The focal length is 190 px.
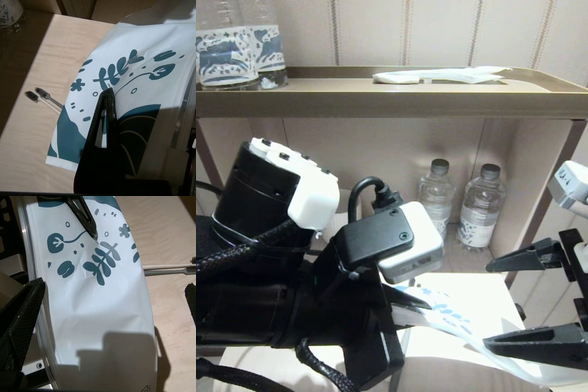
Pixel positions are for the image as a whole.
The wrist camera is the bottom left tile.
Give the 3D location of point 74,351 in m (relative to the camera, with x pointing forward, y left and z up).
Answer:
(0.134, 0.017, -0.041)

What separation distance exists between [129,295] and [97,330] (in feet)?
0.128

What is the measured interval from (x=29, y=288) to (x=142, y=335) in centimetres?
9.5

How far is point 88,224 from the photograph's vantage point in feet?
0.493

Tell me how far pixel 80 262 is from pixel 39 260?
30 millimetres

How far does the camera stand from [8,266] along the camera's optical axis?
0.454 metres

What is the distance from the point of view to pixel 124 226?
162mm

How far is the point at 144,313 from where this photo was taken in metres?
0.156

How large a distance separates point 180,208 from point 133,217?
8.6 centimetres

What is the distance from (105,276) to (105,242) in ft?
0.104

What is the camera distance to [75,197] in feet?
0.480

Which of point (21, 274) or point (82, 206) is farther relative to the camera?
point (21, 274)

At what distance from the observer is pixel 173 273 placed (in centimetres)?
30.2

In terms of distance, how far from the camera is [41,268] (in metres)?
0.127

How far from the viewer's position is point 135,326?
151 mm

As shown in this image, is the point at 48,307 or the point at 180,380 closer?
the point at 48,307

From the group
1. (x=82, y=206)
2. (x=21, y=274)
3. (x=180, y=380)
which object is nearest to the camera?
(x=82, y=206)

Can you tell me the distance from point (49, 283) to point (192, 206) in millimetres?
321

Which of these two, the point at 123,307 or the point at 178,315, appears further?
the point at 178,315

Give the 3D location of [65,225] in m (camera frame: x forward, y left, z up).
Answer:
(0.137, 0.024, 0.050)

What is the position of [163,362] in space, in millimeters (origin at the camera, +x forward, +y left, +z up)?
(271, -95, -99)

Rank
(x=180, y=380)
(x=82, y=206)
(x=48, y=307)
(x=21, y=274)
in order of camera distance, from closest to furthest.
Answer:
(x=48, y=307)
(x=82, y=206)
(x=180, y=380)
(x=21, y=274)

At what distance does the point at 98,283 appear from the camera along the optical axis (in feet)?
0.484
